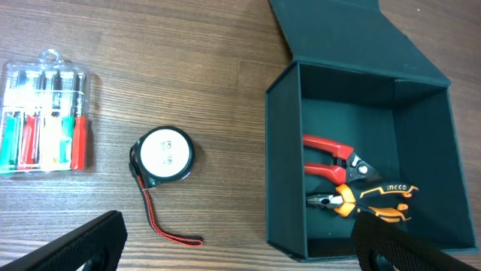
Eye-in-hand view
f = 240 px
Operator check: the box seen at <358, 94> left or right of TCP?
right
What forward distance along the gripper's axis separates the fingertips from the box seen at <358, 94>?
22.7 centimeters
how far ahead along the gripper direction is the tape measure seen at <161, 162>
12.0 centimeters
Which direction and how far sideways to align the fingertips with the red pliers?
right: 13.4 centimeters
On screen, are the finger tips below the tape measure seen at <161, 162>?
yes
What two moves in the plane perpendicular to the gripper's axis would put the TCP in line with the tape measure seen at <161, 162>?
left: 7.3 centimeters / down: 4.9 centimeters
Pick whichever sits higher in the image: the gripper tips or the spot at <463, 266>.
the gripper tips
